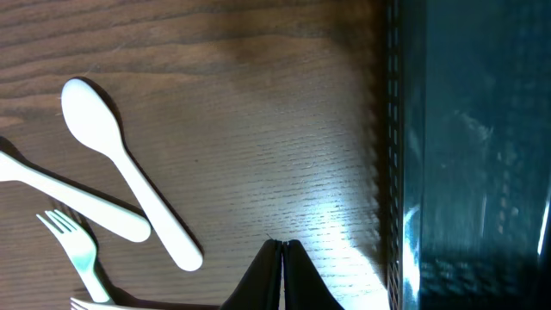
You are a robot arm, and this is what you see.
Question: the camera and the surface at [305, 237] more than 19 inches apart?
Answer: No.

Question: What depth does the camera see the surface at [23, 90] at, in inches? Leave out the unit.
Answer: 8

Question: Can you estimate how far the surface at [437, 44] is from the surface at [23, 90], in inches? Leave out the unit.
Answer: 11

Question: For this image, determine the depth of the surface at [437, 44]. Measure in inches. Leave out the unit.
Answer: 6

